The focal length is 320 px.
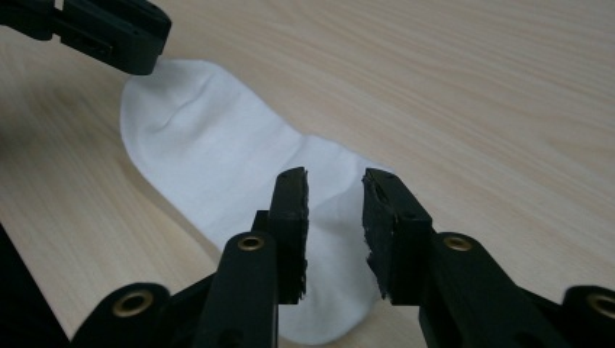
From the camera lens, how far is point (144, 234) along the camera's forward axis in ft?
0.551

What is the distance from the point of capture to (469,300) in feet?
0.175

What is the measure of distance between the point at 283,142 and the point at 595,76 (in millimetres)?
210

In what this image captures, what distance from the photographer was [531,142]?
182mm

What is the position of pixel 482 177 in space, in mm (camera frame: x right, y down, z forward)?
(96, 2, 172)

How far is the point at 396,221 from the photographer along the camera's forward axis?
0.072 meters

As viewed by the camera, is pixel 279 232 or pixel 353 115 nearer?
pixel 279 232

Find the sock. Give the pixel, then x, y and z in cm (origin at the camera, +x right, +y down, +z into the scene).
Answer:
(218, 158), at (-5.1, -0.9, 18.3)

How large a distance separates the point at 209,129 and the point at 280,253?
0.440 ft

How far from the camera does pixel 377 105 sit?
0.206 m

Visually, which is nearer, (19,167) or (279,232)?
(279,232)

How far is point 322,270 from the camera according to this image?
136 millimetres

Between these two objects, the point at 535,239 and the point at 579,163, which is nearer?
the point at 535,239

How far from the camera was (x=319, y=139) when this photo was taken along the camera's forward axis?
182 millimetres

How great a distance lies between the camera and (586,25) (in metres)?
0.234

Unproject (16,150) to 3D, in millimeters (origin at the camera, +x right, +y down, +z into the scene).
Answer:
(-192, -16, 207)

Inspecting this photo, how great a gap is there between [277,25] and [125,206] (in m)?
0.182

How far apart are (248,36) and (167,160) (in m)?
0.130
